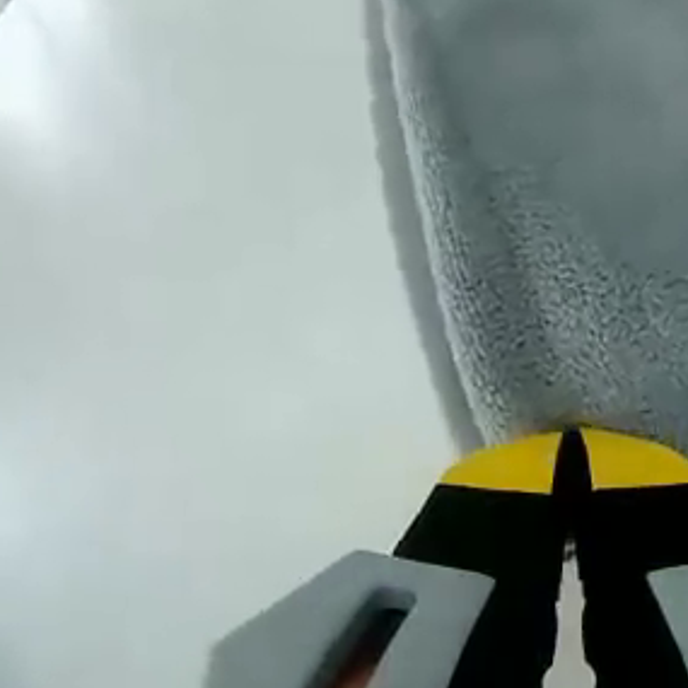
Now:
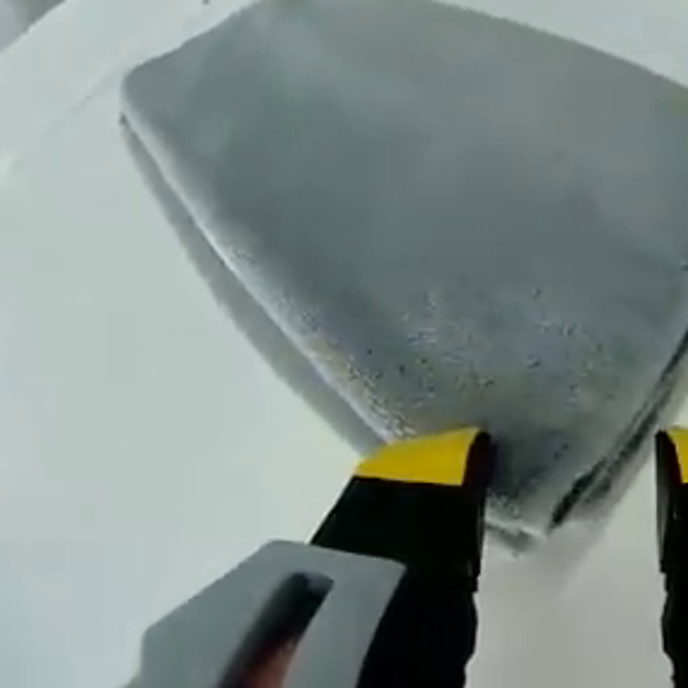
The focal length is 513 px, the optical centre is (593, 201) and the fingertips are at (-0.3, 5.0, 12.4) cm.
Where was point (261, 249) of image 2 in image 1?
[450, 144]
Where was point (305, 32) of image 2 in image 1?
out of view
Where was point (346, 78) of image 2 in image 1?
[607, 2]
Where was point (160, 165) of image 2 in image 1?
[384, 4]
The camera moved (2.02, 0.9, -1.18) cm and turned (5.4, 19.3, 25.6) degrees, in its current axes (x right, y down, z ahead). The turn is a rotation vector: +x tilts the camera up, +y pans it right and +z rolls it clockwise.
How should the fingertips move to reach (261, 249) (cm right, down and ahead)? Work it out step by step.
In image 1: (450, 144)
Lens distortion: too large to triangulate
Depth ≈ 14.6 cm
Right of the camera ≈ -11.2 cm
Down from the camera ≈ 1.6 cm
Offset = (right, down, depth) - fingertips = (-11.2, 1.6, 14.6) - (-0.3, 5.0, 12.4) = (-10.9, -3.4, 2.2) cm
Between the fingers? no
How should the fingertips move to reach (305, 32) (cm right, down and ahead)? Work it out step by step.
In image 1: out of view, so can't triangulate
Depth ≈ 24.8 cm
Right of the camera ≈ -16.5 cm
Down from the camera ≈ -9.7 cm
Offset = (right, down, depth) - fingertips = (-16.5, -9.7, 24.8) - (-0.3, 5.0, 12.4) = (-16.2, -14.7, 12.4) cm
Between the fingers? no
